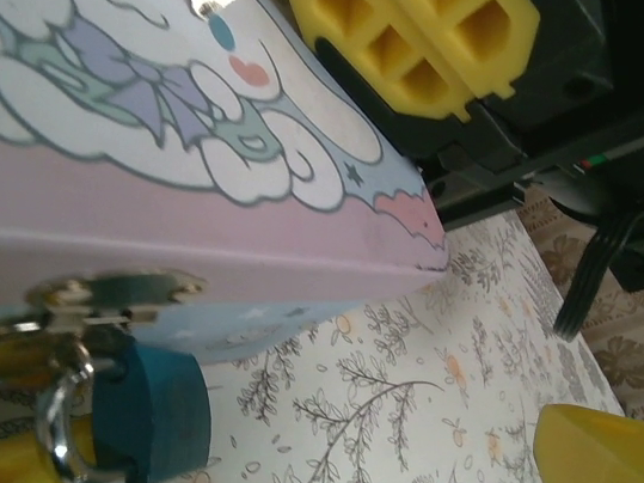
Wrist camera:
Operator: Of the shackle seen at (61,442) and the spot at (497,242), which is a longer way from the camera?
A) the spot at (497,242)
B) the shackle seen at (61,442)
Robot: A) the spot at (497,242)
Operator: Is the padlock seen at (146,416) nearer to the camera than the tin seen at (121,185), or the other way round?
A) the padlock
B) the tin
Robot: B) the tin
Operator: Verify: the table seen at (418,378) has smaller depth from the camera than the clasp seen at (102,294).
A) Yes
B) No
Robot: B) No
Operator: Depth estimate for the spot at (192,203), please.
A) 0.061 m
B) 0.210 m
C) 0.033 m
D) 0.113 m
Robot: A) 0.061 m
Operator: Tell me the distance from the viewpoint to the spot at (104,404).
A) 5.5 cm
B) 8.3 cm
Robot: B) 8.3 cm
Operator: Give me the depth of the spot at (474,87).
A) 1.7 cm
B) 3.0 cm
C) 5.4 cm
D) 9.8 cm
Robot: D) 9.8 cm
